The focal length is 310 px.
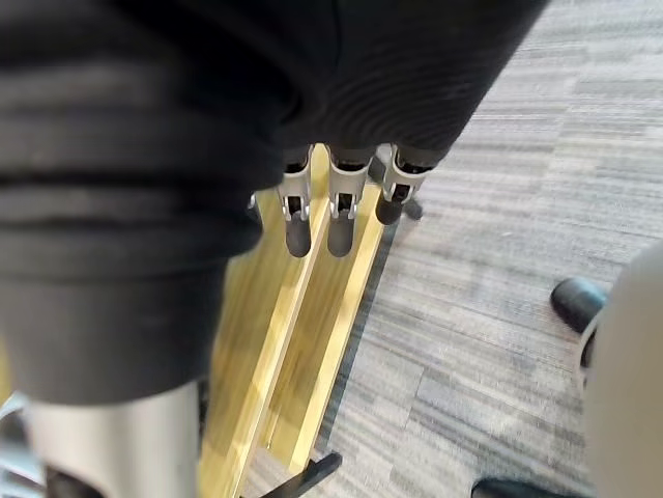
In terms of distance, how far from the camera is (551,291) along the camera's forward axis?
0.48 m

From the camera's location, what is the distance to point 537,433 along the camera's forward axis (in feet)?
1.51

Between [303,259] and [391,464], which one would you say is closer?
[303,259]

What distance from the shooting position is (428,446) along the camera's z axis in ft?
1.77

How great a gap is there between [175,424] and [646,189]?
2.055ft

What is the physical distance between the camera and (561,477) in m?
0.44

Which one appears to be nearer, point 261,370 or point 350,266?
point 261,370

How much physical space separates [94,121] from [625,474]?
12.21 inches

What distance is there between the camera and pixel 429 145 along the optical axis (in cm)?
8.0

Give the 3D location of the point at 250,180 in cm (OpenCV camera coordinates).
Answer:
(-1.3, -1.4, 5.4)

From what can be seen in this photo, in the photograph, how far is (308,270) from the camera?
423mm

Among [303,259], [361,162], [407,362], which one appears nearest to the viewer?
[361,162]

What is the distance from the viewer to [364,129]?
7.0 cm

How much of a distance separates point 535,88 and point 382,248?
14.89 inches

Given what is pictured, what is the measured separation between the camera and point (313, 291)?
1.944 feet

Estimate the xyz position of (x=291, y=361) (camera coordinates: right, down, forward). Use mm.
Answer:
(-60, 191, 597)

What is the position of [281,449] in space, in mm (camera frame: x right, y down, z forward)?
(-77, 351, 581)

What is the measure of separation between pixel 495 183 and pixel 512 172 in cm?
2.9

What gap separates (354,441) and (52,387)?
2.182 ft

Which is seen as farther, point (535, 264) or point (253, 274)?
point (535, 264)

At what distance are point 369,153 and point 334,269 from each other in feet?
1.58

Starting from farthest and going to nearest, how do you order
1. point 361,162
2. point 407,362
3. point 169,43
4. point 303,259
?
point 407,362 → point 303,259 → point 361,162 → point 169,43

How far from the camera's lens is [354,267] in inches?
22.19
